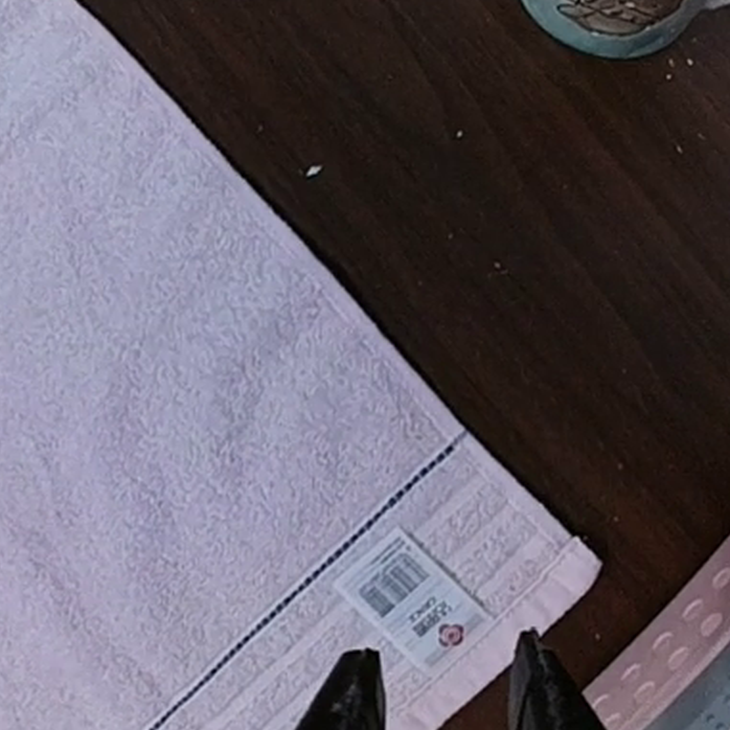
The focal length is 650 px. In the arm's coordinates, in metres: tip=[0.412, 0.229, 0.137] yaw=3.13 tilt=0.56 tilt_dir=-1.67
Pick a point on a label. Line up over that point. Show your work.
Label: at (397, 585)
Going straight down, the gripper lands at: (431, 544)
Gap right in the image ≈ -0.012 m
Gap up in the image ≈ -0.015 m
Image right, in the arm's axes = (cos(yaw), sin(yaw)) = (cos(3.13), sin(3.13)) = (-1.000, 0.012)
Image up, in the arm's axes = (-sin(yaw), cos(yaw)) = (-0.012, -1.000)
Move = gap right * image right + gap up * image up = -0.012 * (-1.000, 0.012) + (-0.015) * (-0.012, -1.000) = (0.012, 0.015) m
Target = tip + move = (0.412, 0.229) + (0.012, 0.015) = (0.424, 0.244) m
Length of the move = sqrt(0.012^2 + 0.015^2) = 0.019 m
Lined up already (within 0.02 m)? 0.019 < 0.02, so yes
